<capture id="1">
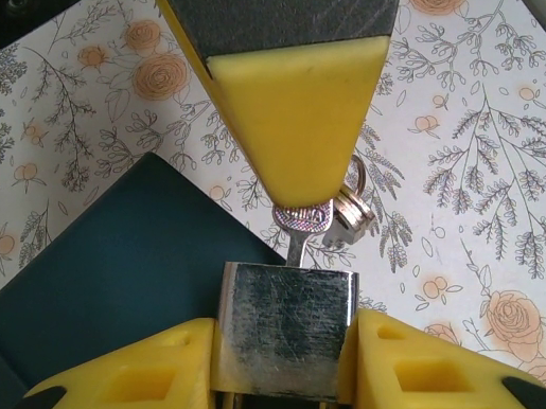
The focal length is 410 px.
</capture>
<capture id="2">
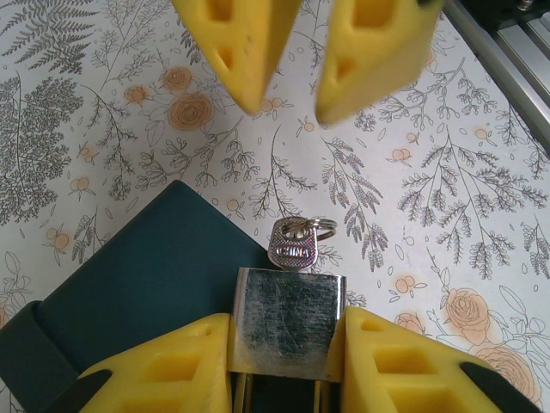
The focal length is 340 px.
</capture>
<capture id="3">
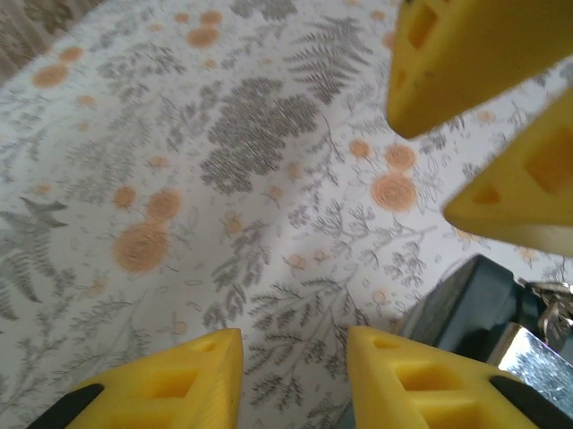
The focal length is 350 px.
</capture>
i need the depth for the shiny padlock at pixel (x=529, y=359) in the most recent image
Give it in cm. ~11.1 centimetres
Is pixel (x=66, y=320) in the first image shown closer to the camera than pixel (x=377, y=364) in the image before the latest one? No
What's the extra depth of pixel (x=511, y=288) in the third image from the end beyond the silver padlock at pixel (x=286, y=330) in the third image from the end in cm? ~13.2 centimetres
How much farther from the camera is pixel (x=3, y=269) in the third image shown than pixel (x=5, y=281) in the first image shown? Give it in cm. 4.3 centimetres
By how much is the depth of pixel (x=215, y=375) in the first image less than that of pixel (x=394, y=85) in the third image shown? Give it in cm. 2.4 centimetres
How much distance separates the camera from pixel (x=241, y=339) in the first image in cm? ~8.4 centimetres
